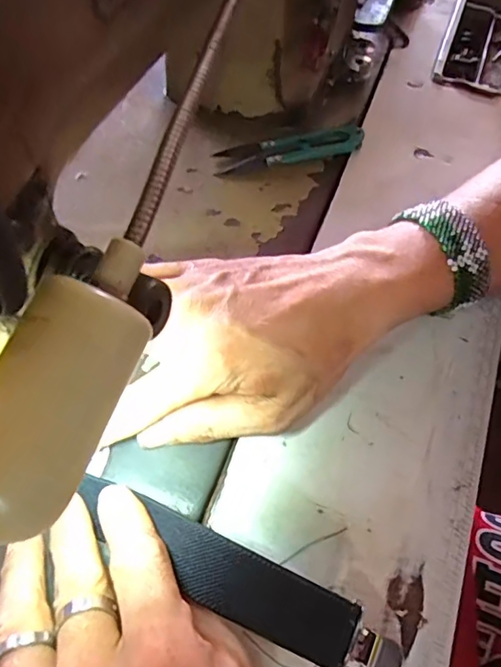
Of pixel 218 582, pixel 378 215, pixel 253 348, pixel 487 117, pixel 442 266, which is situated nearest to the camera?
pixel 218 582

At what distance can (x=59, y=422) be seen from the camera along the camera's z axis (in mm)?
115

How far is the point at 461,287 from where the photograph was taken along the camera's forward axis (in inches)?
9.85

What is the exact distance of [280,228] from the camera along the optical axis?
0.317 meters

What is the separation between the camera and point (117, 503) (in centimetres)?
21.7

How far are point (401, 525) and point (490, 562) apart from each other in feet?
0.633

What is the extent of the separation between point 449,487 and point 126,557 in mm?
160

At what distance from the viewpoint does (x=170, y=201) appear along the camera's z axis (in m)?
0.323

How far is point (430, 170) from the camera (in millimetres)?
348

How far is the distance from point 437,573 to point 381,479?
4.8 cm

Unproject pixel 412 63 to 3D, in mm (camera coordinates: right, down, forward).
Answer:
(126, -211, 397)

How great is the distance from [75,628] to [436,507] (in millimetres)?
167

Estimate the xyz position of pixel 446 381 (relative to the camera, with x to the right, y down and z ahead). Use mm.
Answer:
(104, 25, 272)

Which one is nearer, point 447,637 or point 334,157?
point 447,637

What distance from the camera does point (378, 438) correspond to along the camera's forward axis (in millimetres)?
256

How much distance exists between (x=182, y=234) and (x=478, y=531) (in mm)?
320

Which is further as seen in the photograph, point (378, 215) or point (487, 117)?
point (487, 117)

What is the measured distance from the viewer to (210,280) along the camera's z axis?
0.245 m

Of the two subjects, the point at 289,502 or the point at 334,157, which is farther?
the point at 334,157

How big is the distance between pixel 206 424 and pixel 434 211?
0.513 feet

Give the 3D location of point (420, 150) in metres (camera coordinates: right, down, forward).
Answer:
(0.118, -0.128, 0.354)

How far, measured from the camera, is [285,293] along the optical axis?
0.236 metres

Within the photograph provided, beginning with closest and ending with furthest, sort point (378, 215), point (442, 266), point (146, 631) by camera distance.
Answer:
1. point (146, 631)
2. point (442, 266)
3. point (378, 215)
